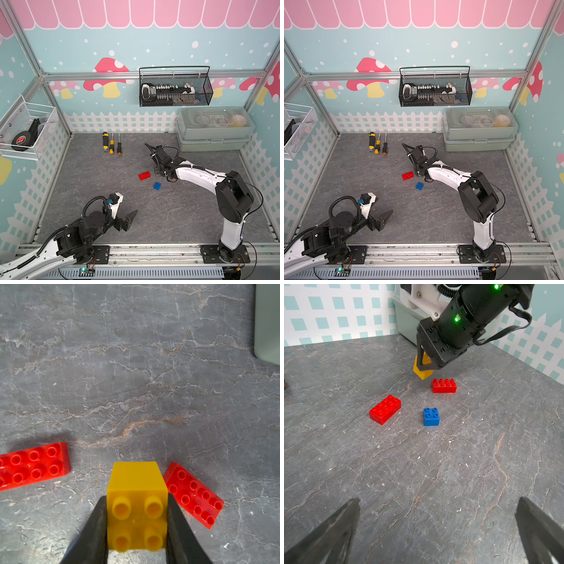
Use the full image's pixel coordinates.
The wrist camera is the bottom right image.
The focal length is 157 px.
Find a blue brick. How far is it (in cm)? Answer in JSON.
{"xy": [431, 416], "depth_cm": 32.7}
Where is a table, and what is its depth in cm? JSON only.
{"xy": [430, 478], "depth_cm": 25.9}
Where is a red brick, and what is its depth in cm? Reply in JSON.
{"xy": [444, 386], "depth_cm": 40.9}
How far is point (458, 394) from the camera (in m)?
0.424
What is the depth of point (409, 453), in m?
0.284
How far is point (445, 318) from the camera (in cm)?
22.7
